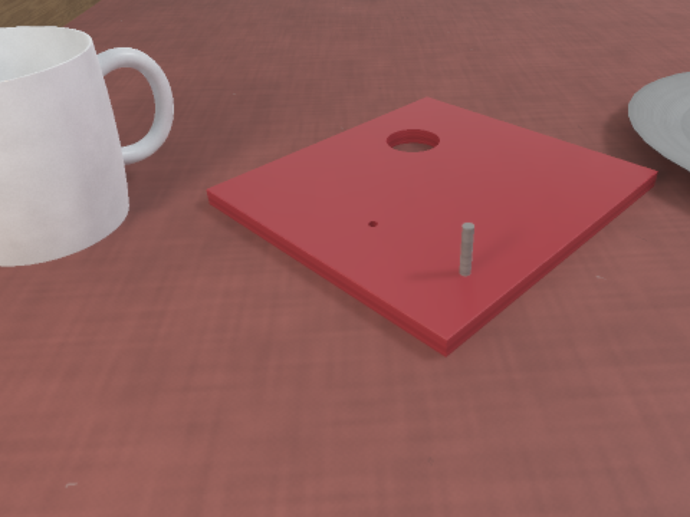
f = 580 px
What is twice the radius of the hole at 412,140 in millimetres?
34
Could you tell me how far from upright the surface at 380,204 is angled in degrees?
90
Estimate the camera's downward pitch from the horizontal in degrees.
36
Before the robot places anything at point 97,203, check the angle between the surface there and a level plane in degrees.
82
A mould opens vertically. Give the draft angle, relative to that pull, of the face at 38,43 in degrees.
0
